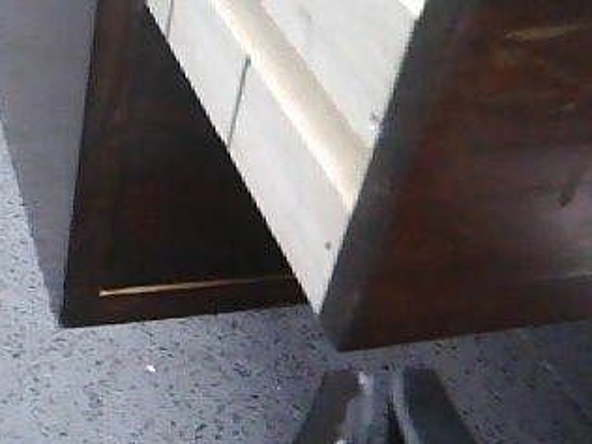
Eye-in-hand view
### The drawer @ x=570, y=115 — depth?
0.142 m

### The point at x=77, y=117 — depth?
0.277 m

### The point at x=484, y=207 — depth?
0.148 m

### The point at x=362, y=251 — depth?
0.150 m

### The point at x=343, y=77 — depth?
0.153 m

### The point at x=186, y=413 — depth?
0.295 m

